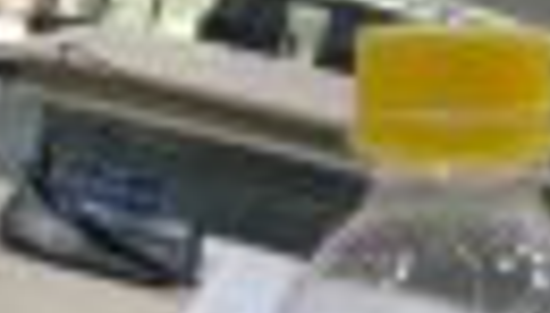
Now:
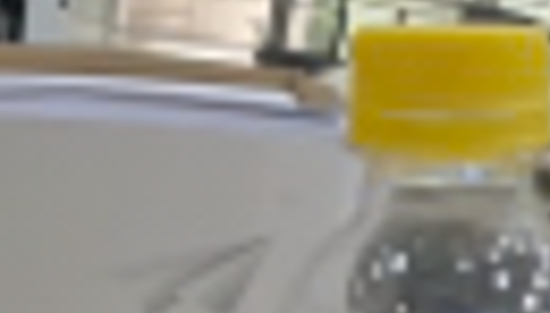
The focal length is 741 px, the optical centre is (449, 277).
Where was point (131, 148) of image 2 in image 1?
out of view
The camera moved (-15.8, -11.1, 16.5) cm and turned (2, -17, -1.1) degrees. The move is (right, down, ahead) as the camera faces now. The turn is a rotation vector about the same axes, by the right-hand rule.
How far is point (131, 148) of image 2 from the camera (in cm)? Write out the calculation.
Match in image 1: out of view, so can't triangulate
Depth: about 34.3 cm
